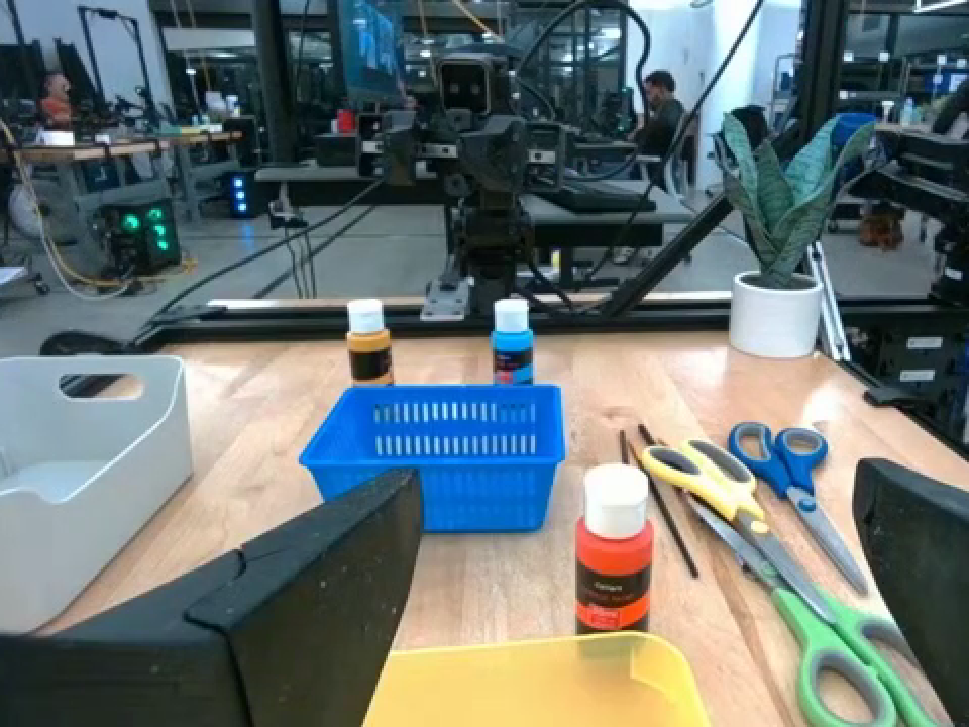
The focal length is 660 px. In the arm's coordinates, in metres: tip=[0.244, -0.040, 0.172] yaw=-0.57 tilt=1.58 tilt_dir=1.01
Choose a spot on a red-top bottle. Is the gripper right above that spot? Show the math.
Red-top bottle: at (612, 550)
Going straight down, the gripper lands: below the image
Offset right in the image ≈ 0.005 m
Offset up in the image ≈ 0.133 m
Image right, in the arm's axes = (cos(yaw), sin(yaw)) = (cos(-0.57), sin(-0.57)) = (0.842, -0.540)
Image up, in the arm's axes = (-sin(yaw), cos(yaw)) = (0.540, 0.842)
Move = offset right × image right + offset up × image up = 0.005 × (0.842, -0.540) + 0.133 × (0.540, 0.842) = (0.076, 0.109) m
Goal = tip + move = (0.244, -0.040) + (0.076, 0.109) = (0.320, 0.069) m
Distance to move = √(0.076² + 0.109²) = 0.133 m
Lined up (within 0.02 m)? 0.133 ≥ 0.02, so no
